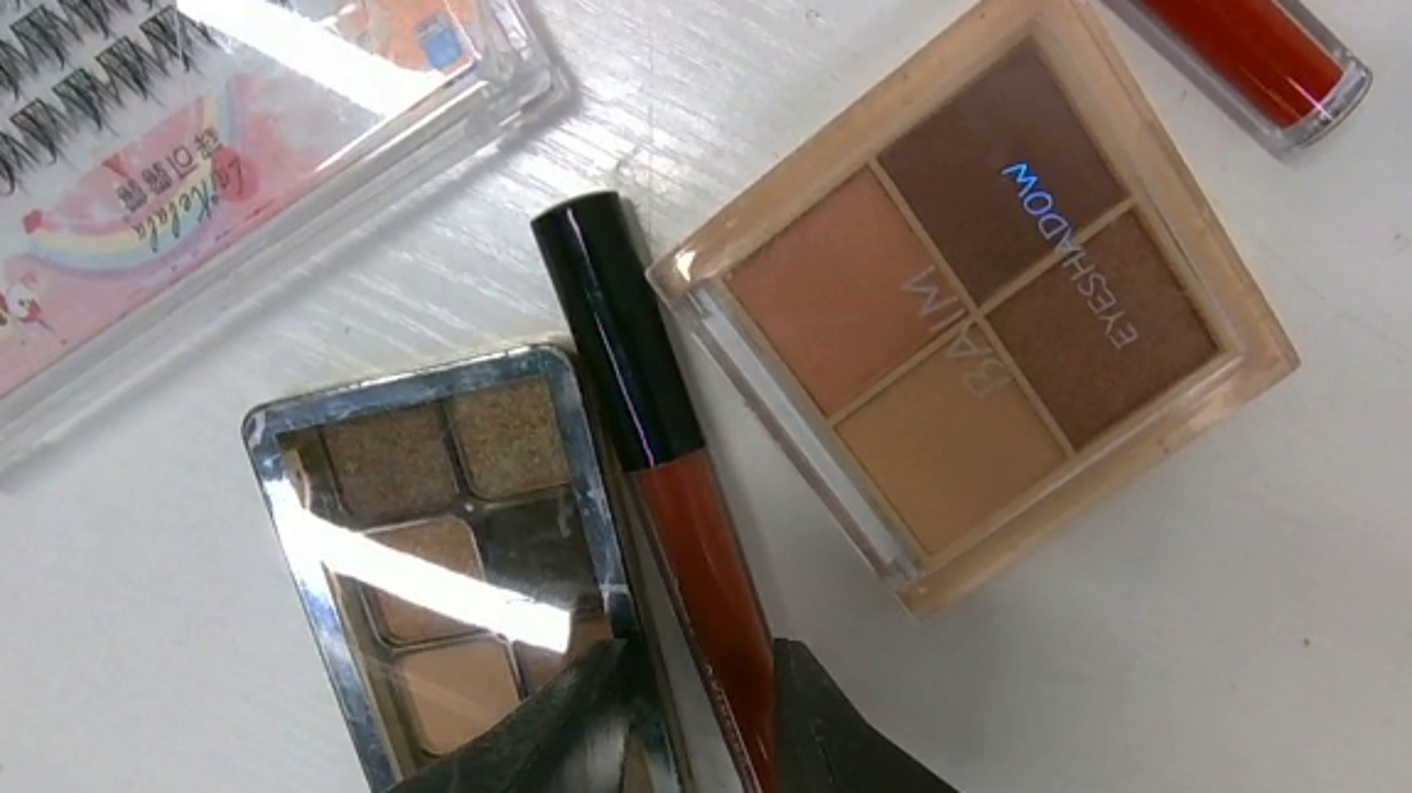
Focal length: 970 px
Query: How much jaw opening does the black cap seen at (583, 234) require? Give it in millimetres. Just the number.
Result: 13
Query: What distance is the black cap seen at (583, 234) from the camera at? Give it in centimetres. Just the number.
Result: 13.4
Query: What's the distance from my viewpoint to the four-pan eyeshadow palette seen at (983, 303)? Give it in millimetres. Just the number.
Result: 143
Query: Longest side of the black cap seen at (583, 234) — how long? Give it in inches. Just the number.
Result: 1.5
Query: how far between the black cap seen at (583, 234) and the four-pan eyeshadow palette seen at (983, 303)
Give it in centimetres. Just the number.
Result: 5.9
